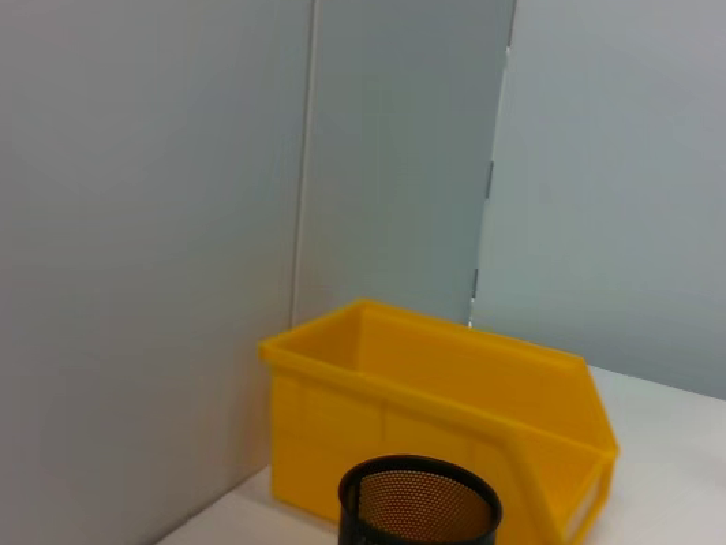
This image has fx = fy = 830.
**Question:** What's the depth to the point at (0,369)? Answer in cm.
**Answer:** 40.4 cm.

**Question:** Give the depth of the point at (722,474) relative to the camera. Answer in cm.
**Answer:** 70.9 cm.

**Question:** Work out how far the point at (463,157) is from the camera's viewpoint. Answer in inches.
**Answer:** 34.9 in.

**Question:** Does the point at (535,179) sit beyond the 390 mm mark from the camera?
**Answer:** Yep.

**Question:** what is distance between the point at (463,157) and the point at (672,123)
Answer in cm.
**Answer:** 22.6 cm.

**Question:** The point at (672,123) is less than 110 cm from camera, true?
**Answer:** Yep.

